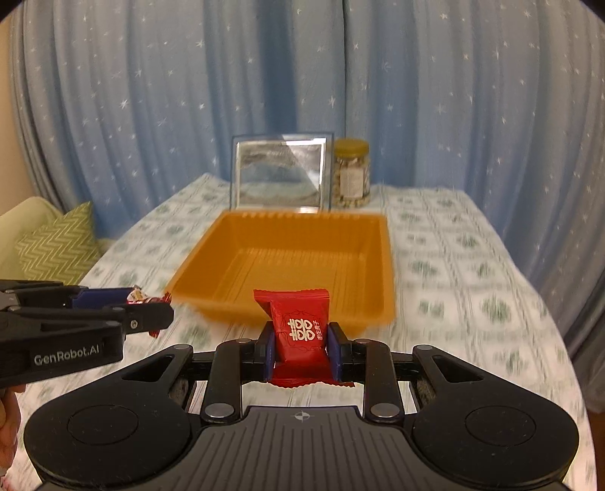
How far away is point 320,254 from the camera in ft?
1.504

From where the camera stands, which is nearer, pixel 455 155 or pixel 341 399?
pixel 341 399

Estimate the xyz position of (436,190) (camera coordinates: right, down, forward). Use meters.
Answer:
(0.355, -0.185, 0.667)

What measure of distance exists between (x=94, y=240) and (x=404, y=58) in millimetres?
1161

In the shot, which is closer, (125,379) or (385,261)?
(125,379)

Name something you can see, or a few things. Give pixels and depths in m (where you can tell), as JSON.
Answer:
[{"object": "bright red snack packet", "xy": [299, 332], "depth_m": 0.124}, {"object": "green zigzag cushion", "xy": [57, 242]}]

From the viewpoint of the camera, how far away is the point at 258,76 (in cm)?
63.9

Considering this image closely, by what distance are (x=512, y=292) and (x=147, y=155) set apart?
106.4 cm

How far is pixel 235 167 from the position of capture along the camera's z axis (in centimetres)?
56.4

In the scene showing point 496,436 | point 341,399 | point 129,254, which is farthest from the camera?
point 129,254

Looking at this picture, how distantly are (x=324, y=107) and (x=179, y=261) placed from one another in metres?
0.495

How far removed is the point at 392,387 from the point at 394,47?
783 millimetres

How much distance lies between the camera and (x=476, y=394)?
0.182 ft

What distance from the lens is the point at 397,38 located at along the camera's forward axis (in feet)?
1.726

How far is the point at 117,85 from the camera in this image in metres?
0.653

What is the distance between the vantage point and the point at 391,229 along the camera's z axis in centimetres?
51.8

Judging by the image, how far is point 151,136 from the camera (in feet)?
2.560

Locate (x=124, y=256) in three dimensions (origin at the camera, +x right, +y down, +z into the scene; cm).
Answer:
(-36.9, -1.0, 50.6)
